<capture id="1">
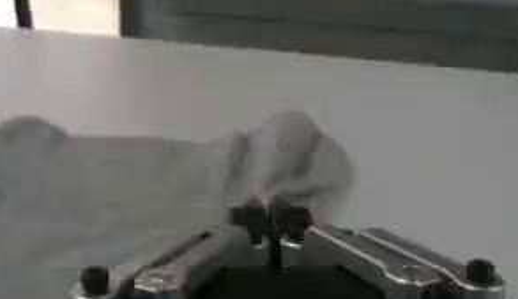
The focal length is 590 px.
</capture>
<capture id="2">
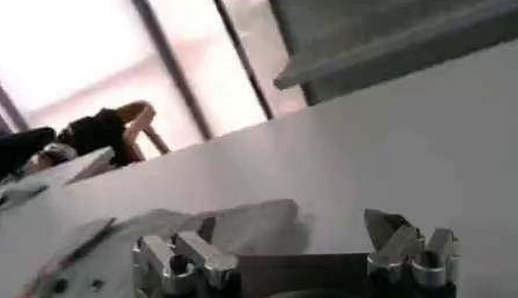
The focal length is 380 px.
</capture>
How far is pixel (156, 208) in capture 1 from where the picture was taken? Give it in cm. 24.0 centimeters
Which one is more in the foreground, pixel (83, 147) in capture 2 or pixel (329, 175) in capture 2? pixel (329, 175) in capture 2
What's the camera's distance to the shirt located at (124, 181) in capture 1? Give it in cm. 25.5 centimeters
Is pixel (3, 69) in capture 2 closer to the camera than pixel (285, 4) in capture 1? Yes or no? no
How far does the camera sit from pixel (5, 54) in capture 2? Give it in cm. 231.0 centimeters
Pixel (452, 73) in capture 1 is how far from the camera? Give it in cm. 37.2 centimeters
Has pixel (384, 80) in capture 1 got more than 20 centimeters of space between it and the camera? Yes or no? yes
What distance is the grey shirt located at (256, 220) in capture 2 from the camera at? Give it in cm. 38.5 centimeters
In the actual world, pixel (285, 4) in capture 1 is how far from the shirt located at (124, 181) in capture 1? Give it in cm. 104.5 centimeters
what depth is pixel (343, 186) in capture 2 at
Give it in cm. 36.7 centimeters
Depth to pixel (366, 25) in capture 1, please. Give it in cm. 123.7 centimeters
